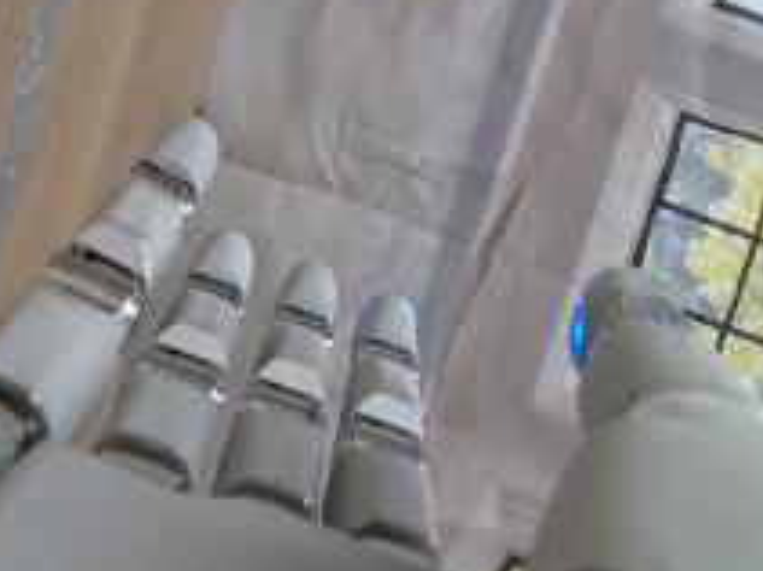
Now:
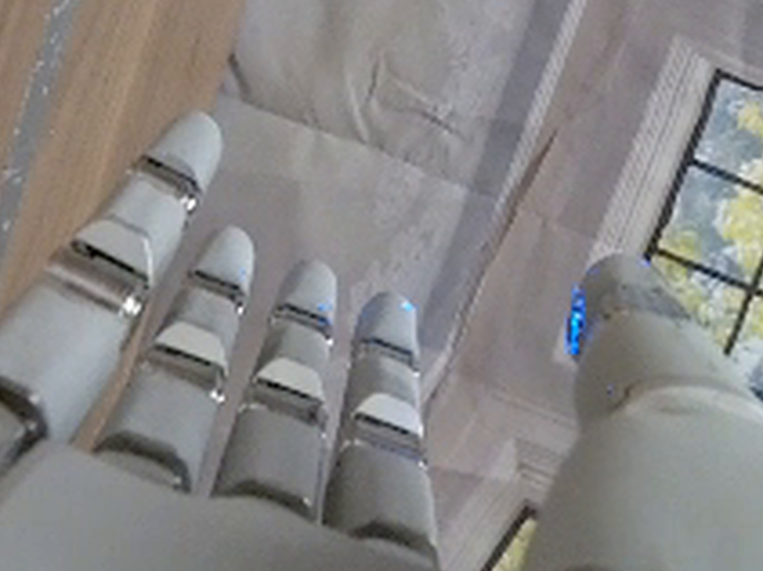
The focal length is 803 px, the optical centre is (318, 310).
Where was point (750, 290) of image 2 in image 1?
[723, 329]
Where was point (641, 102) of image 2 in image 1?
[610, 147]
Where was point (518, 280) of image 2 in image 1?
[494, 326]
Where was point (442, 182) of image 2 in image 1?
[415, 230]
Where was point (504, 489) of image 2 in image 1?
[489, 537]
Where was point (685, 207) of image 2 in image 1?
[657, 248]
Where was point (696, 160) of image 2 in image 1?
[665, 201]
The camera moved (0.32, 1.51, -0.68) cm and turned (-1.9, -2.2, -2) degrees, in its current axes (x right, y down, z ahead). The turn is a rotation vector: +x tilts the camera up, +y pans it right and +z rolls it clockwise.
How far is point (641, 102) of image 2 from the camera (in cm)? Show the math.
In image 1: (610, 147)
Lens distortion: small, but non-square pixels can throw off triangulation
Depth ≈ 50.8 cm
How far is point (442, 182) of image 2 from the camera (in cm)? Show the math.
In image 1: (415, 230)
Lens distortion: small, but non-square pixels can throw off triangulation
Depth ≈ 52.0 cm
